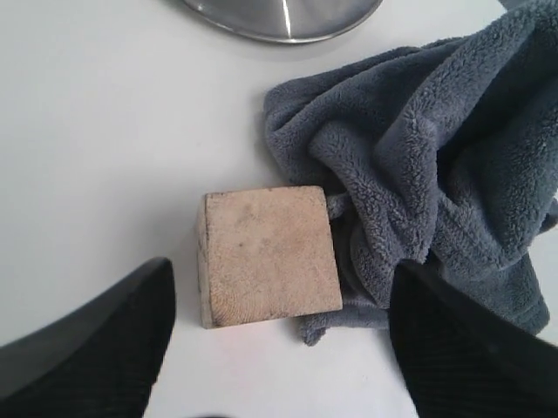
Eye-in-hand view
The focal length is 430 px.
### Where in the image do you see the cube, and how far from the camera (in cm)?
(269,252), 25.5 centimetres

